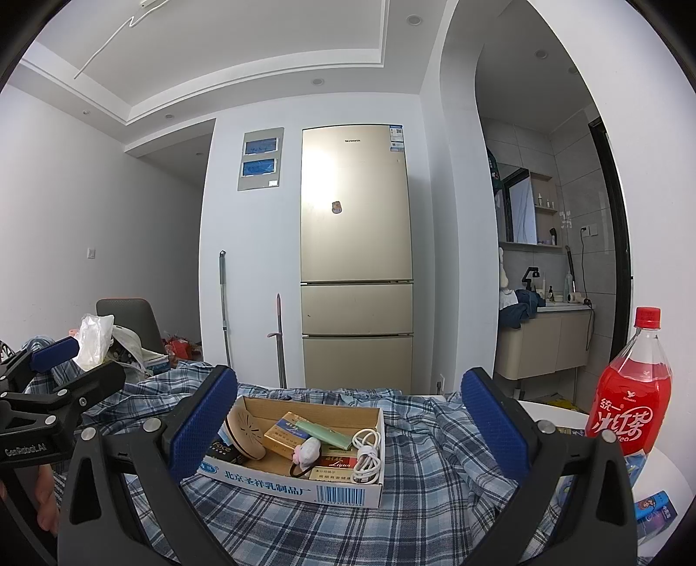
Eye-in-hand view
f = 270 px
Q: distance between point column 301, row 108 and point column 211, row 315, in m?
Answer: 1.733
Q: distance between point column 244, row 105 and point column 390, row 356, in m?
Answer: 2.223
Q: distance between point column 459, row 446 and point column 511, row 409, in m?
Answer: 0.251
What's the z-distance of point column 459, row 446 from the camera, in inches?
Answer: 10.3
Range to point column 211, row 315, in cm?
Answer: 180.0
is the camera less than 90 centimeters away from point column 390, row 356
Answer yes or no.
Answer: no
